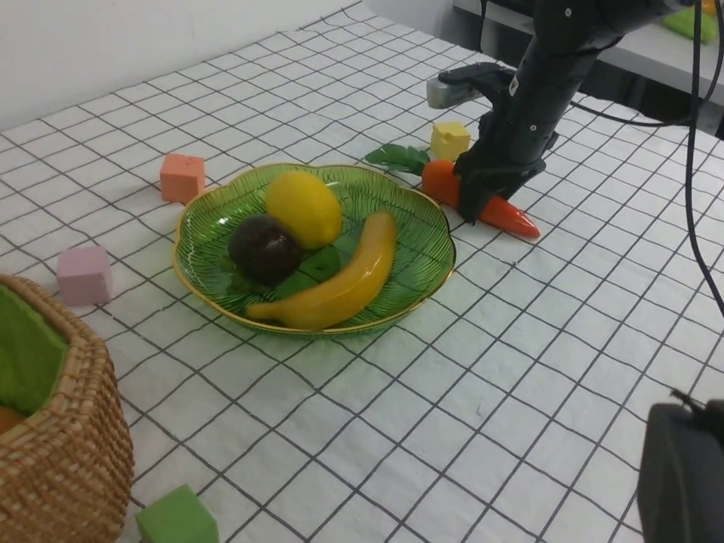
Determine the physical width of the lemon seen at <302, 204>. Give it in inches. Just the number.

2.1

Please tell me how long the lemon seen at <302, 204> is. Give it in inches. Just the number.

3.1

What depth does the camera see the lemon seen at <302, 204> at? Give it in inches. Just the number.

24.2

